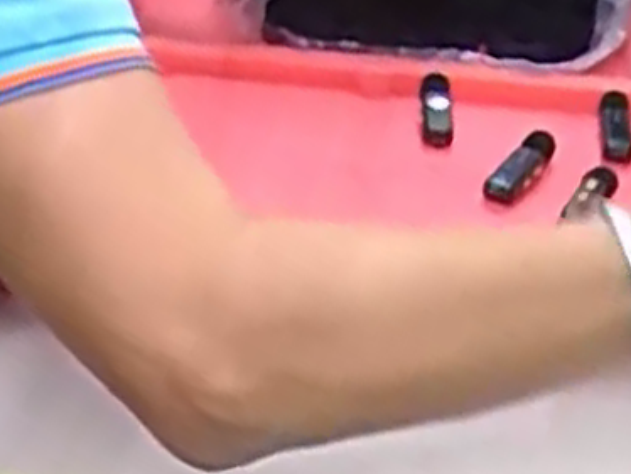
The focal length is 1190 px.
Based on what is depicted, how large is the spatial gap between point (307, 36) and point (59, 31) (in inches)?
14.87

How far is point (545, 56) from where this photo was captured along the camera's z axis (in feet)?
2.423

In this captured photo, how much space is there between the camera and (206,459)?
1.262ft

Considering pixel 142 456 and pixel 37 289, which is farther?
pixel 142 456

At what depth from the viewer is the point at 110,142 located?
1.232ft

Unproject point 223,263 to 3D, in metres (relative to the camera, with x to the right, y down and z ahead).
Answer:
(-0.027, 0.008, 0.363)

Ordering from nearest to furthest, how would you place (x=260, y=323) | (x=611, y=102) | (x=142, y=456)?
(x=260, y=323) < (x=142, y=456) < (x=611, y=102)

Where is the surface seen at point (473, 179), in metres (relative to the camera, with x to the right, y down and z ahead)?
(0.087, -0.032, 0.656)

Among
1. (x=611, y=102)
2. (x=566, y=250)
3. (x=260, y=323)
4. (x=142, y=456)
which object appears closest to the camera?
(x=260, y=323)

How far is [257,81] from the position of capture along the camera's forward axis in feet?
2.445

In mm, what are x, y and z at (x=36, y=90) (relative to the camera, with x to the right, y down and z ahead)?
(-87, -46, 380)

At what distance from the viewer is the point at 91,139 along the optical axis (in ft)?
1.234

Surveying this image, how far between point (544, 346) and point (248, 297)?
101 millimetres

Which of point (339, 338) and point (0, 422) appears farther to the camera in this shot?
point (0, 422)

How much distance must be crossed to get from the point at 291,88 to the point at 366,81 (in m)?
0.047

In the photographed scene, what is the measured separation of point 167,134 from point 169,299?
2.12 inches

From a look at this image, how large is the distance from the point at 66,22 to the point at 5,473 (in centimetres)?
17.9

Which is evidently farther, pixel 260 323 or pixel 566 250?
pixel 566 250

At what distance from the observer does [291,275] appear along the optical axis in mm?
359

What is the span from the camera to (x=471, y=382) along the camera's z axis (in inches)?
15.30

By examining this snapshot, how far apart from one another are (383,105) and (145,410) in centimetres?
36.5

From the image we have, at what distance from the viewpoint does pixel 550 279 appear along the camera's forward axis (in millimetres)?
385

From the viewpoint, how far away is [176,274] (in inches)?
14.31
